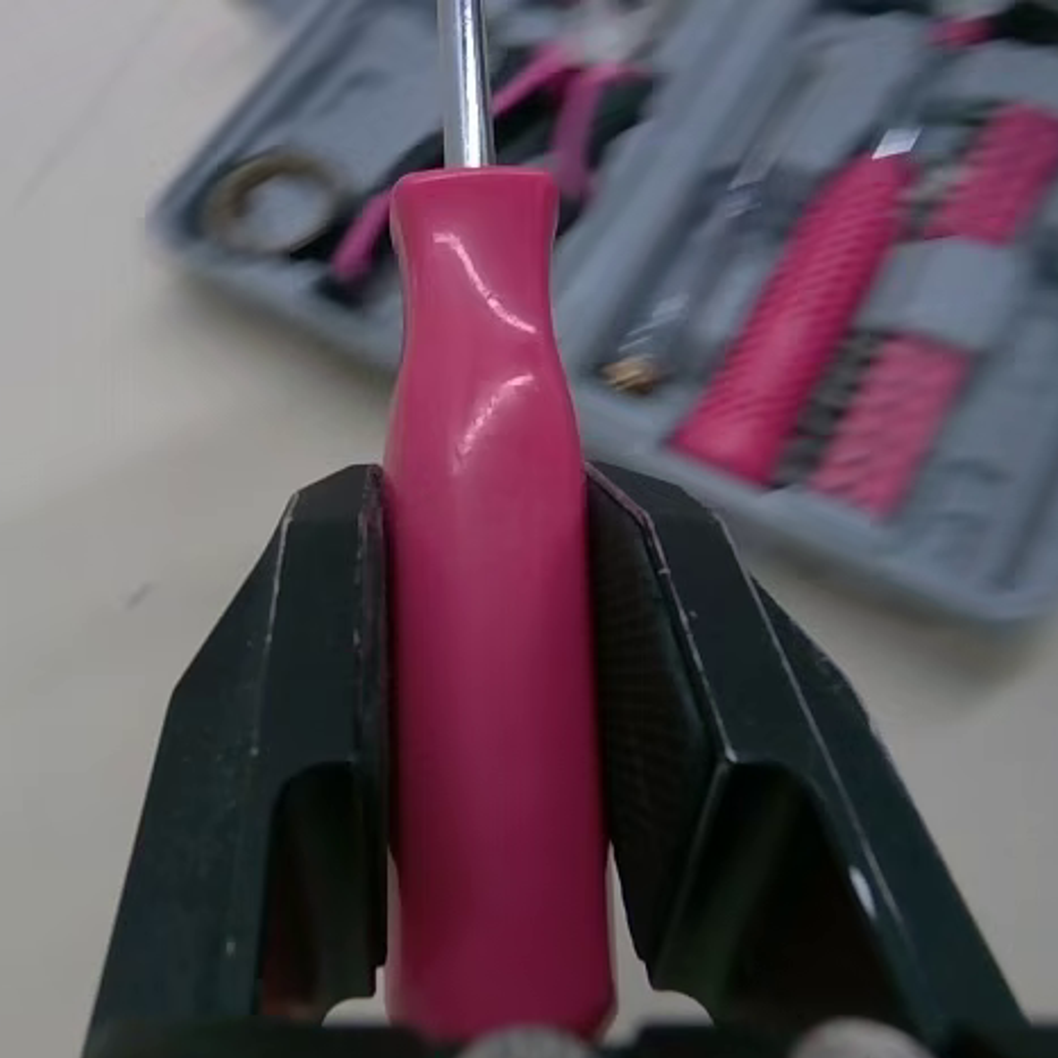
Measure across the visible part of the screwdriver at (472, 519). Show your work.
Actual size: about 1.9 cm
Opposite edges: (388, 520), (585, 518)
Apparent size = sqrt((585 - 388)^2 + (520 - 518)^2) = 197 px
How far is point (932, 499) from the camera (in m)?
0.20
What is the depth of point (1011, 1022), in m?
0.05
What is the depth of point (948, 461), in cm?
20.6
